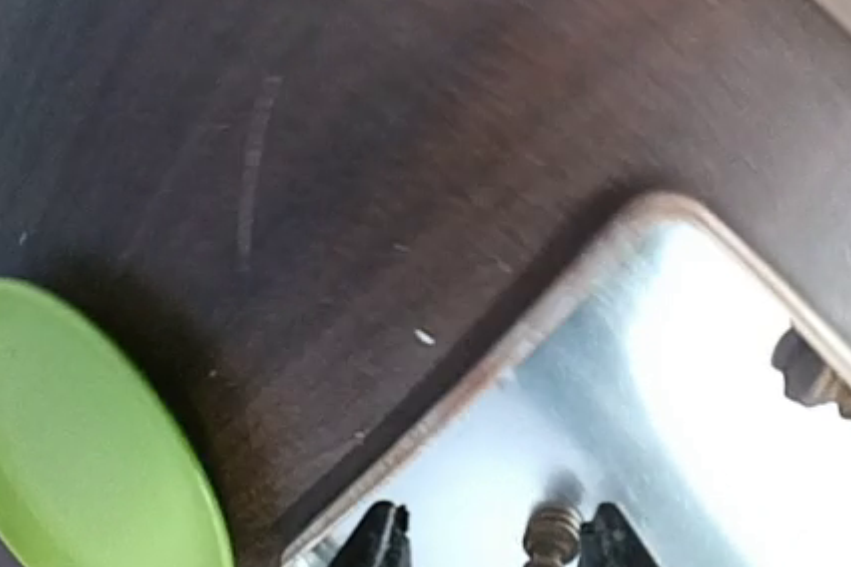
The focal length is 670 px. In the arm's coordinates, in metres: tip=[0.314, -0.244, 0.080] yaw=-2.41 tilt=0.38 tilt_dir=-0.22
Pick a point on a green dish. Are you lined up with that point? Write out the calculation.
Green dish: at (80, 470)
Where the gripper would land: (559, 367)
Gap right in the picture ~ -0.175 m
Gap up in the picture ~ -0.068 m
Picture right, in the arm's axes = (cos(yaw), sin(yaw)) = (cos(-2.41), sin(-2.41)) = (-0.744, -0.668)
Picture up, in the arm's axes = (-sin(yaw), cos(yaw)) = (0.668, -0.744)
Move = gap right * picture right + gap up * picture up = -0.175 * (-0.744, -0.668) + (-0.068) * (0.668, -0.744) = (0.085, 0.167) m
Goal = tip + move = (0.314, -0.244) + (0.085, 0.167) = (0.399, -0.077) m
Length of the move = sqrt(0.085**2 + 0.167**2) = 0.187 m
Lined up (within 0.02 m)? 0.187 >= 0.02, so no
